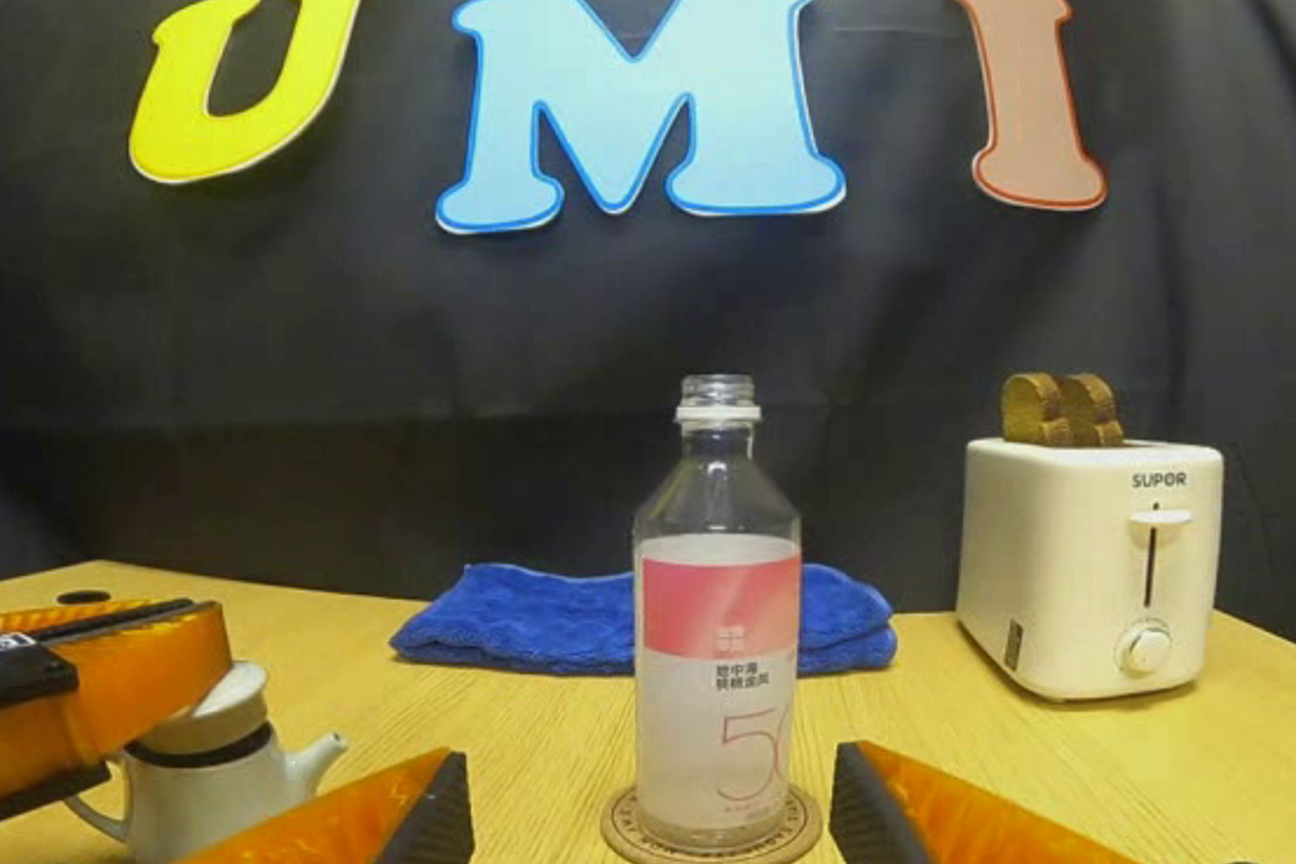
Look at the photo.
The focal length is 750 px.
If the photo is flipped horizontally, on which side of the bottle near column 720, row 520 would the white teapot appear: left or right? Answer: right
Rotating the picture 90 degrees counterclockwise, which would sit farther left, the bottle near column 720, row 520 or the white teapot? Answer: the bottle
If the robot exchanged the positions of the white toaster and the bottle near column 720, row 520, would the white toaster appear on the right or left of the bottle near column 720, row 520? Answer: left
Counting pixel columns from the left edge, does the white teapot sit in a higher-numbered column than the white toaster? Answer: no
